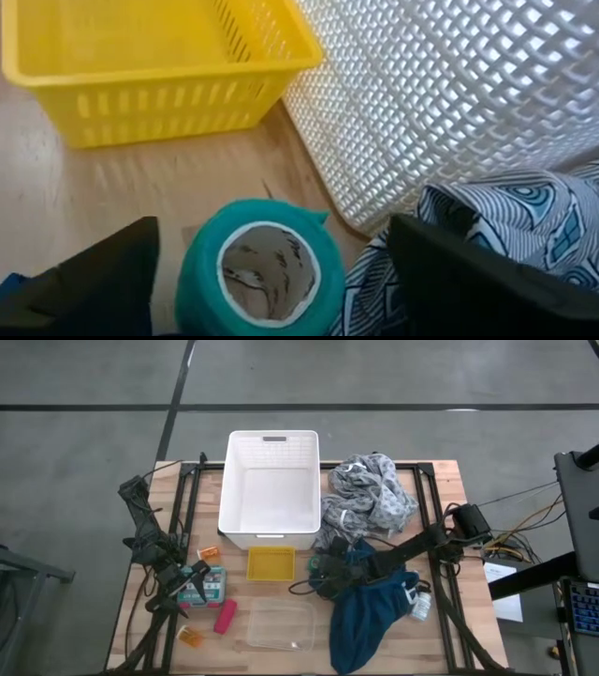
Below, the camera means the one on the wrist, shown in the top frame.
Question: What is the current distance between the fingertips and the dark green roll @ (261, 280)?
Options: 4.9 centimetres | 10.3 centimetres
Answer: 4.9 centimetres

